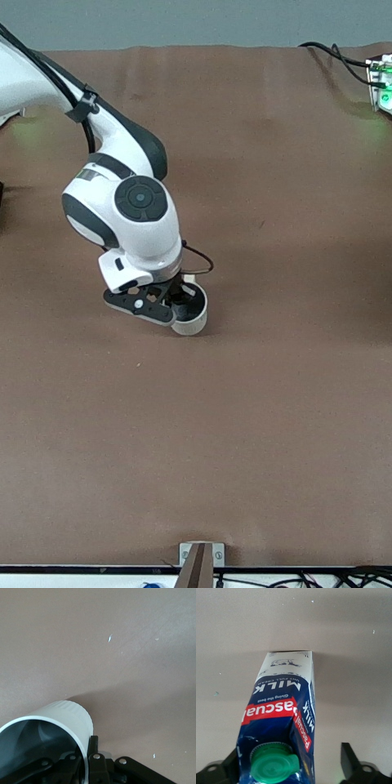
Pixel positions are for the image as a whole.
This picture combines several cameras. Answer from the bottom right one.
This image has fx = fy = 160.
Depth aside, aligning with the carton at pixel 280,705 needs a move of 0.009 m left and 0.054 m up.
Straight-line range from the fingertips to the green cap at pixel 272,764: 0.056 m.
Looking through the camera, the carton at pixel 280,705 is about 0.127 m away.
